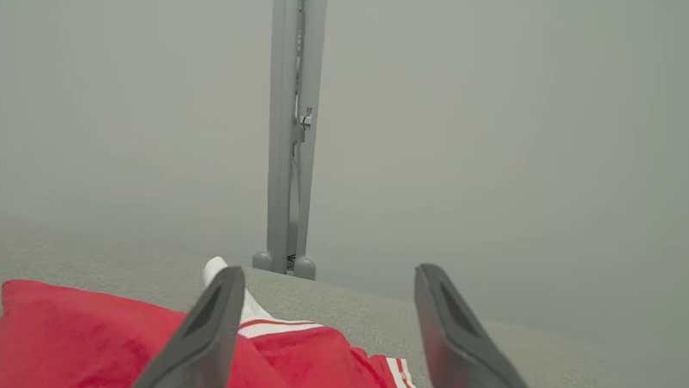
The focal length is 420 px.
> between pixel (462,326) and pixel (348,260) which is further from camera
Pixel (348,260)
> Give me the range from the camera to pixel (462,123). Give it in centimeters.
60.5 centimetres
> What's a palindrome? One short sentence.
A palindrome is a word or phrase that reads the same forwards and backwards.
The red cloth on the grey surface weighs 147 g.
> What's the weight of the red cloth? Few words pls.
147 g
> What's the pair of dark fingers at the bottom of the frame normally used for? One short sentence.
They are used to grasp and hold objects.
> camera to the garment at (57,360) distance pls
Give it in centimeters.
24.6 centimetres
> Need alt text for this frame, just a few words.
Gripper above red fabric with white trim
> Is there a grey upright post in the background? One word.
Yes
